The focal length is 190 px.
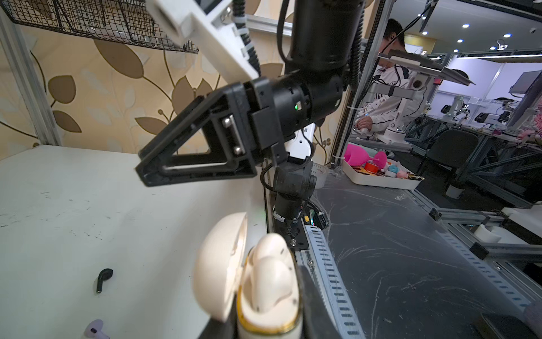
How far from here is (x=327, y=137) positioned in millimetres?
747

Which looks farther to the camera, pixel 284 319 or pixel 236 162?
pixel 236 162

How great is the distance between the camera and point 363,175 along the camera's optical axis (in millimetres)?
658

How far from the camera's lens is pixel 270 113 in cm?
13.9

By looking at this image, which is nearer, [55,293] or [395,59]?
[55,293]

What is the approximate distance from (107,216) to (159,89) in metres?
0.406

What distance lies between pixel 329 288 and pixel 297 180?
0.188m

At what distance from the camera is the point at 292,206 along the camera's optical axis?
430mm

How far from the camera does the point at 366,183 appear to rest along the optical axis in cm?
67.3

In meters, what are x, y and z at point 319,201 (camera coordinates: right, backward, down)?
(0.144, -0.552, 0.089)

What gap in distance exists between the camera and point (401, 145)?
1.117m

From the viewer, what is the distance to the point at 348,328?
283mm

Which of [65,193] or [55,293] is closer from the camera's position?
[55,293]

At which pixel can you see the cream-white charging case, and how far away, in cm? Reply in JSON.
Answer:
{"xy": [268, 320], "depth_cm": 5.6}

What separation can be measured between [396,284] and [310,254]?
165mm

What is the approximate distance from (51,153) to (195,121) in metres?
0.737

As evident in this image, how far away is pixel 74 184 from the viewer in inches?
18.34

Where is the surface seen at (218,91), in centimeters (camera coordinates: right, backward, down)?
(-3.6, -13.0, -5.0)
